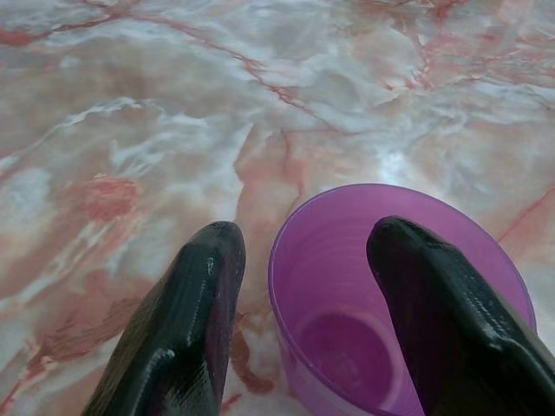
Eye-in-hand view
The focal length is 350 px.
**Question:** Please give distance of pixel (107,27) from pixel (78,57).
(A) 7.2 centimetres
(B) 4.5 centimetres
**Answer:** A

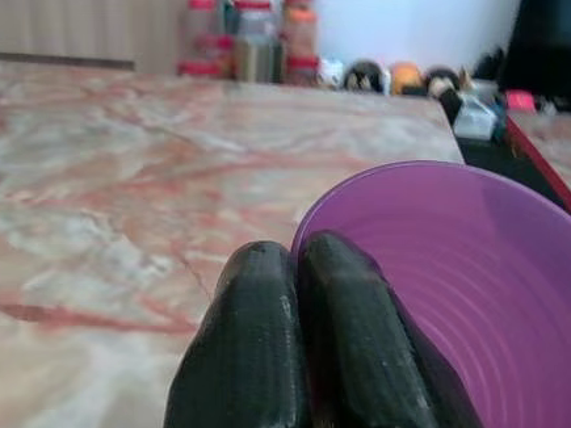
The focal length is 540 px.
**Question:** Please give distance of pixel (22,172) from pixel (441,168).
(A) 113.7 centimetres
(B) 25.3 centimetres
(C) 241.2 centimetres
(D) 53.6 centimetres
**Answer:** D

